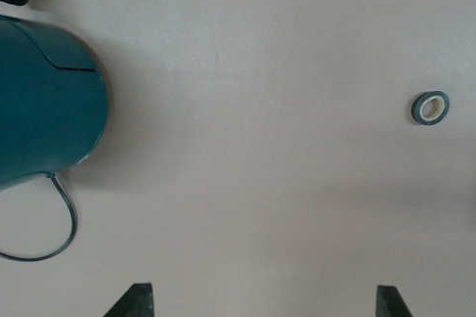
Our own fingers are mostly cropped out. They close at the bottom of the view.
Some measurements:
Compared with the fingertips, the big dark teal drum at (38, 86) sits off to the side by 28.2 centimeters to the left.
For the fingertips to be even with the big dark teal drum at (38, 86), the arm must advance 28.7 centimeters.
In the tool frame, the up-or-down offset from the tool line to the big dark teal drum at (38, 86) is 13.1 centimeters up.
